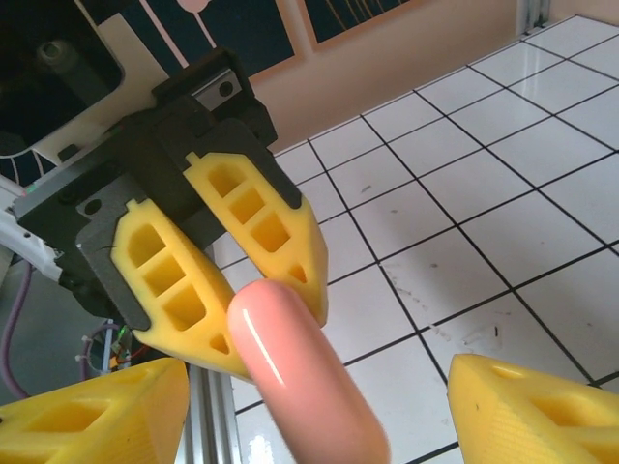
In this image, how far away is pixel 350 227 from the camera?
1.620 feet

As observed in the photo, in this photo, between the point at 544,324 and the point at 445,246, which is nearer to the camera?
the point at 544,324

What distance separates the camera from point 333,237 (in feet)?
1.614

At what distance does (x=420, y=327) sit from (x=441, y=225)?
13.3 cm

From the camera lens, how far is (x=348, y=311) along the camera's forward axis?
41.3 centimetres

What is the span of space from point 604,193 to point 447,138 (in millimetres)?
206

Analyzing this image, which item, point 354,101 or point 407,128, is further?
point 354,101

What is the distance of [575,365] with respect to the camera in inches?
12.16

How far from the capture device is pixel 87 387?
0.075 metres

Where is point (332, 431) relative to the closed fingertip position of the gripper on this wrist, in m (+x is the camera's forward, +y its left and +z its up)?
(-0.011, -0.003, -0.008)

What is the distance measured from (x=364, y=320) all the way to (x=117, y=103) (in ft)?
1.064

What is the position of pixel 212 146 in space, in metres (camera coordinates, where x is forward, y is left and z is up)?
(0.124, 0.031, 0.029)

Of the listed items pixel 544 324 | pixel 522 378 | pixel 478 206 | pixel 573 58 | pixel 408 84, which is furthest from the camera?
pixel 408 84

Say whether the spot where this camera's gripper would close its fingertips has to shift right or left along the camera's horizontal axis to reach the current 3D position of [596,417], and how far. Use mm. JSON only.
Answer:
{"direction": "right", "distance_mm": 47}

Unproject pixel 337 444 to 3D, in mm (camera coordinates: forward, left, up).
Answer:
(81, -6, -44)

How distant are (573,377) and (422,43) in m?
0.601

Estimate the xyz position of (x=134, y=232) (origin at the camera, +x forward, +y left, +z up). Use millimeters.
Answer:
(116, 53, 1)

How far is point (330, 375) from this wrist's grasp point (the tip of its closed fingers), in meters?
0.007

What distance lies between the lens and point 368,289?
0.424m

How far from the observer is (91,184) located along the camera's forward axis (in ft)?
0.420

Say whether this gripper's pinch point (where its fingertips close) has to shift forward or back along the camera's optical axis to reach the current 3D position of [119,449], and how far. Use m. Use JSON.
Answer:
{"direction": "back", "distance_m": 0.030}

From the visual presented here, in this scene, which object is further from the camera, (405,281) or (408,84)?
(408,84)

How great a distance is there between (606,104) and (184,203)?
0.570m

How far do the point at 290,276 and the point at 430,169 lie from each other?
1.467 feet

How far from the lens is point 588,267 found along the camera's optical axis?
35.8 cm

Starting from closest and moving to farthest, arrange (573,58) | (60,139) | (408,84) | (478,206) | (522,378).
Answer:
1. (522,378)
2. (60,139)
3. (478,206)
4. (573,58)
5. (408,84)

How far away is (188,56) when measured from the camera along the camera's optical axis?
23.52 inches
